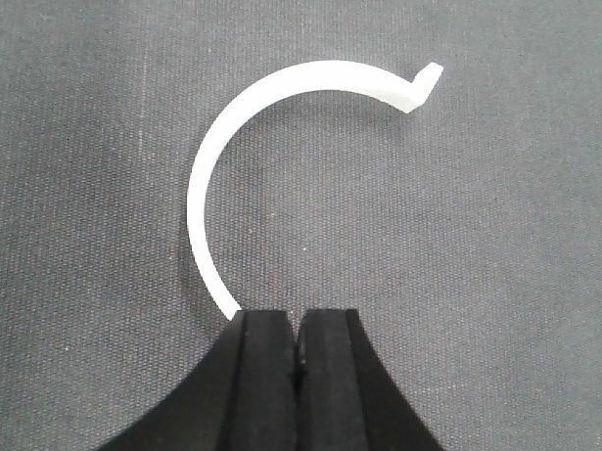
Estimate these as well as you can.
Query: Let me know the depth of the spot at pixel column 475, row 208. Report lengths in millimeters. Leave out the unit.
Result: 272
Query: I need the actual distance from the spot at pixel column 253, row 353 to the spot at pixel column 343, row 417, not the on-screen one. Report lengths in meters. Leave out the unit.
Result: 0.022
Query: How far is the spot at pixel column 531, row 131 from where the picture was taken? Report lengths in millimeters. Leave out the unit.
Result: 284
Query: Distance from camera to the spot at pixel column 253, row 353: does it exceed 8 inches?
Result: no
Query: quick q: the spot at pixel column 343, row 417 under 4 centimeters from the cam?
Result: no
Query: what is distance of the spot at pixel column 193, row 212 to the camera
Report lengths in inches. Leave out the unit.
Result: 9.0
